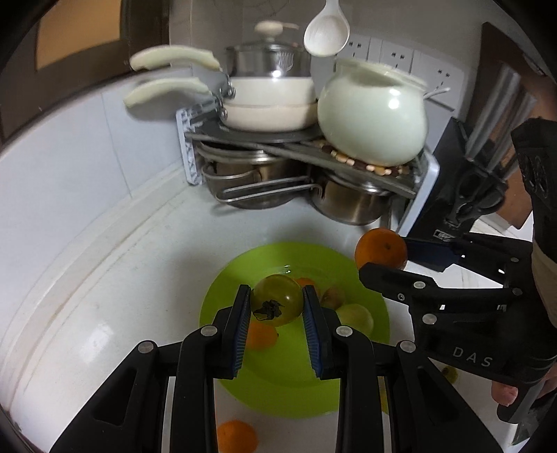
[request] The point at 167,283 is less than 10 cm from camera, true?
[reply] No
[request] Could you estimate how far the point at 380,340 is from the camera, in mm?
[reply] Around 201 mm
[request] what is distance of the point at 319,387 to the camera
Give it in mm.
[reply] Around 173 mm
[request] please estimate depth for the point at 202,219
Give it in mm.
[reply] Around 351 mm
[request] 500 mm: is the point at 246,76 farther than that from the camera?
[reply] No
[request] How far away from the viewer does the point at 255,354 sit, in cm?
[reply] Around 20.2 cm
